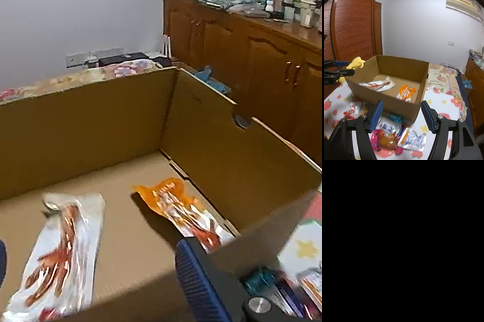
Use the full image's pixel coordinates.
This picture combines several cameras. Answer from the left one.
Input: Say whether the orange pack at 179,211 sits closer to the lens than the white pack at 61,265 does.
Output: no
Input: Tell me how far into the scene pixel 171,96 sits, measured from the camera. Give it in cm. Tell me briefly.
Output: In camera coordinates, pixel 171,96 has a depth of 41.1 centimetres.
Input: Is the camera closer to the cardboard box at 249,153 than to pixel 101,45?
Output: yes
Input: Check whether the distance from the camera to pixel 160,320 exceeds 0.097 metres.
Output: yes
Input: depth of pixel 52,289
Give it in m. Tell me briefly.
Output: Pixel 52,289 sits 0.256 metres from the camera.
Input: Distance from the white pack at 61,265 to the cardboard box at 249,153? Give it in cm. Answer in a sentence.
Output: Measured point to point, the cardboard box at 249,153 and the white pack at 61,265 are 21.8 centimetres apart.
